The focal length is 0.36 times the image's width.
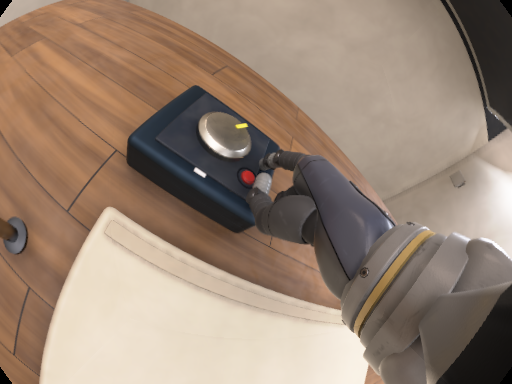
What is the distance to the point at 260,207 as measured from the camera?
0.143 metres

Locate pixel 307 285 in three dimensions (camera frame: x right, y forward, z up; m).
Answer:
(0.079, 0.255, -0.144)

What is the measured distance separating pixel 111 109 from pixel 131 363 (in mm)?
281

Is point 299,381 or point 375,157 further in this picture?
point 375,157

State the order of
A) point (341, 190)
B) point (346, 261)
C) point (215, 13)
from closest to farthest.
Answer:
point (346, 261) < point (341, 190) < point (215, 13)

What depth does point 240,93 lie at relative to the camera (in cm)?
36.4

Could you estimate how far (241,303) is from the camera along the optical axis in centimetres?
16.2

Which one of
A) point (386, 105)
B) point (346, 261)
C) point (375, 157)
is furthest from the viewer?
point (375, 157)

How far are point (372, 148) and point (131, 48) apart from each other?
2.093 metres

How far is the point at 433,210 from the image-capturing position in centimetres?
144.0

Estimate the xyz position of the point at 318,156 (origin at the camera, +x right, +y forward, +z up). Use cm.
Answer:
(4.6, 13.0, 2.6)

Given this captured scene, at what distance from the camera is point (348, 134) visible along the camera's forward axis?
1.672 metres

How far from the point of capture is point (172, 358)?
0.331 ft

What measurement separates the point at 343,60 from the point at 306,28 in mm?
401

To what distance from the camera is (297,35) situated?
1.103 metres

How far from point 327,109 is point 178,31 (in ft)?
5.014

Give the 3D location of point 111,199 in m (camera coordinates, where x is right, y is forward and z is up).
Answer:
(-0.146, 0.149, -0.008)

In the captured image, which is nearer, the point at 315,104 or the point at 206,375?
the point at 206,375

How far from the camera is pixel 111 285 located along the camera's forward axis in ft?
0.337

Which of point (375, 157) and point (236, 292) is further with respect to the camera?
point (375, 157)

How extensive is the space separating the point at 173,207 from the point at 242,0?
1.728 metres

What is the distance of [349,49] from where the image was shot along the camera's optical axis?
1063 mm

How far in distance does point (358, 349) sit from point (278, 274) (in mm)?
248
